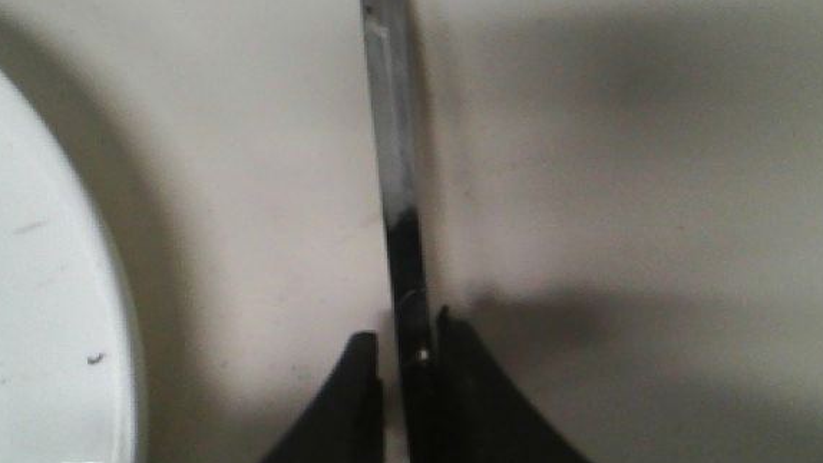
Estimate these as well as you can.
Projected onto the approach axis, the distance from the fingertips to the plate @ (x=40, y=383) comes to 1.8 cm.
From the hand's current position, the plate is to the left.
Seen from the hand camera, aiming at the plate calls for a shift down.
